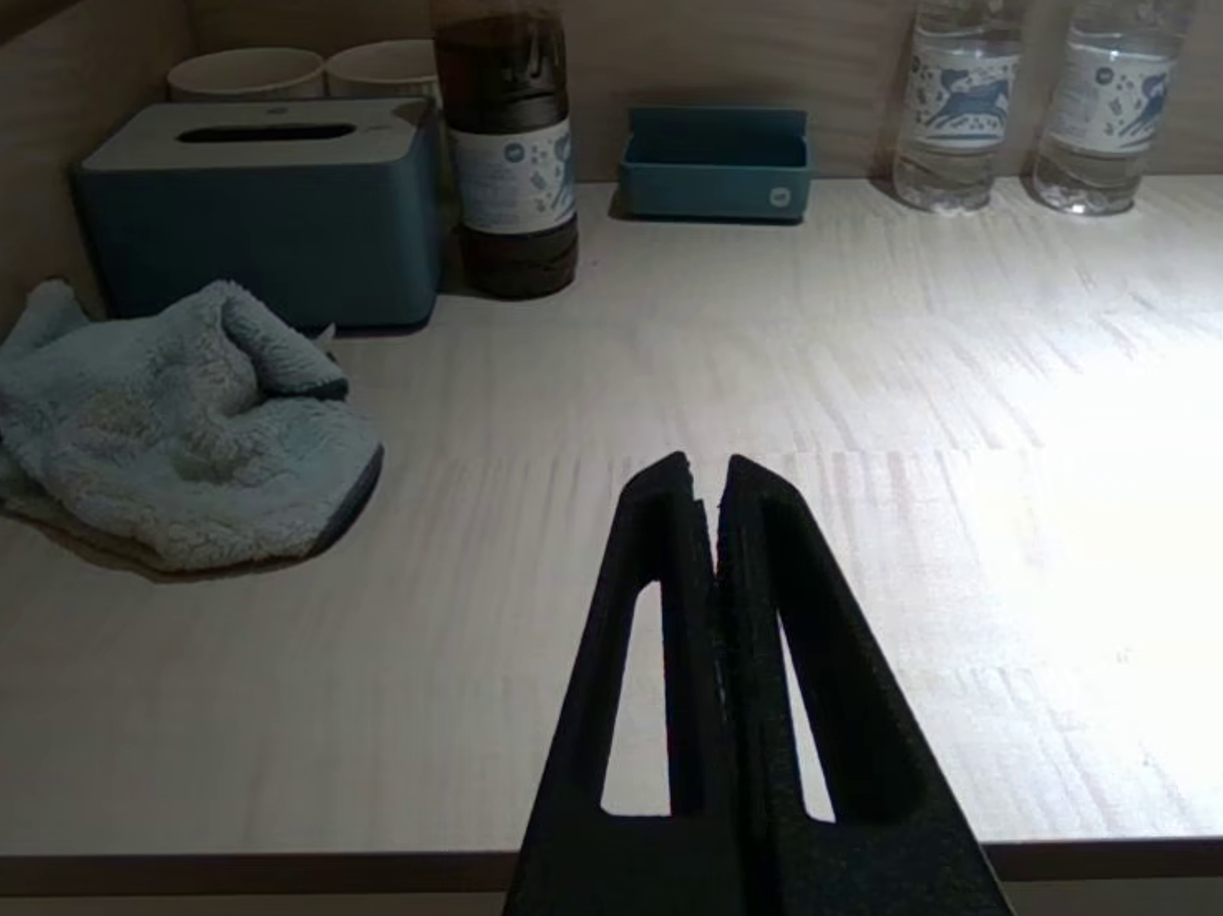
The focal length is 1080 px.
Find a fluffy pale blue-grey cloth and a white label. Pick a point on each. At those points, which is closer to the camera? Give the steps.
Fluffy pale blue-grey cloth: pixel (190, 452), depth ≈ 43.0 cm
White label: pixel (508, 166), depth ≈ 53.3 cm
Depths: 43.0 < 53.3
Answer: fluffy pale blue-grey cloth
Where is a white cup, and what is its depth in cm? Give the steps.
Position in the image: (243, 75)
Edge pixels: (166, 78), (322, 70)
Size in the image = sqrt((322 - 166)^2 + (78 - 70)^2) = 156 px
Physical size ≈ 8.6 cm
Depth = focal length * physical size / size in the image = 1080 * 8.6 / 156 = 59.5 cm
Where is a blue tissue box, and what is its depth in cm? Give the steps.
Position in the image: (271, 194)
Edge pixels: (82, 219), (437, 213)
Size in the image = sqrt((437 - 82)^2 + (219 - 213)^2) = 355 px
Physical size ≈ 16.7 cm
Depth = focal length * physical size / size in the image = 1080 * 16.7 / 355 = 50.8 cm
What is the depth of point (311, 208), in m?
0.507
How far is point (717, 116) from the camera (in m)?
0.662
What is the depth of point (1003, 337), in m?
0.542
